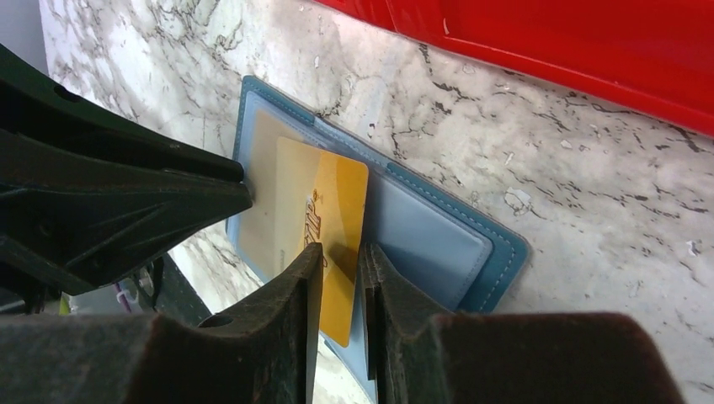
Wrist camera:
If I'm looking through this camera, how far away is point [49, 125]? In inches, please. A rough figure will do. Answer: About 5 in.
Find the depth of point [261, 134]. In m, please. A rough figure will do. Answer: About 0.18 m.
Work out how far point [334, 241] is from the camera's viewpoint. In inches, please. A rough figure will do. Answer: About 6 in.
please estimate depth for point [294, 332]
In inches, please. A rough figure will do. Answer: About 3 in.
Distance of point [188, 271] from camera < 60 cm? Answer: Yes.
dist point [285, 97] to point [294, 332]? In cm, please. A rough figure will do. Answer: About 12 cm.
